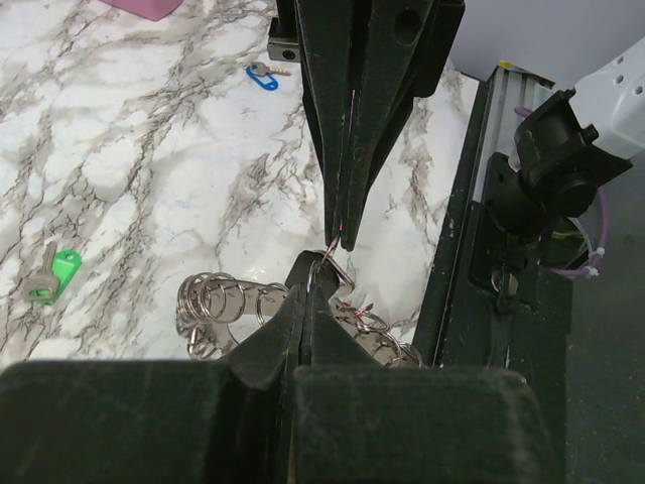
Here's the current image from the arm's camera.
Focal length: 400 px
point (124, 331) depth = 311 mm
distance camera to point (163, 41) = 487 mm
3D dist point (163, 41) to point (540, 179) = 460 mm
